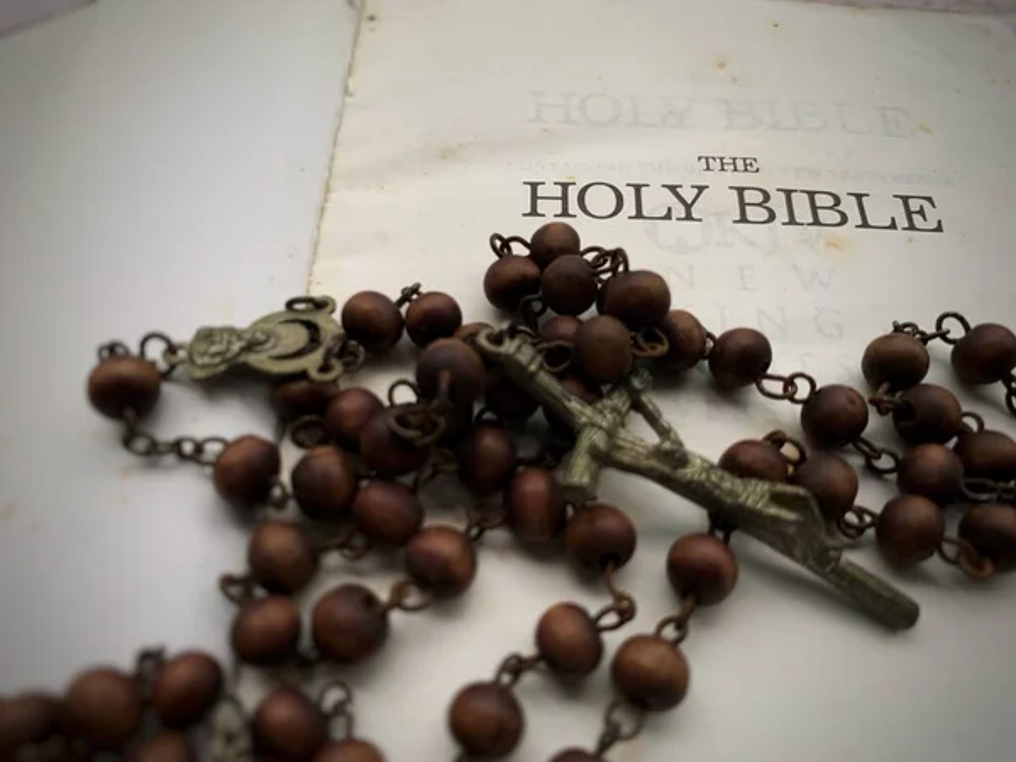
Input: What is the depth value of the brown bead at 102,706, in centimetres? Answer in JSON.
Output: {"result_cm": 12.4}
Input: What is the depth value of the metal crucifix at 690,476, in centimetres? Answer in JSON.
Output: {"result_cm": 14.1}
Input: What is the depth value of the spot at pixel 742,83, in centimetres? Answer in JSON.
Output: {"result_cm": 18.7}
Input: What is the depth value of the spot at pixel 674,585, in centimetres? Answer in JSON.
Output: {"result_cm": 14.0}
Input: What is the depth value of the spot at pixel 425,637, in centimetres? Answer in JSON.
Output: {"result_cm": 13.7}
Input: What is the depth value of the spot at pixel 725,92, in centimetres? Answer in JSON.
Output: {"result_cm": 18.6}
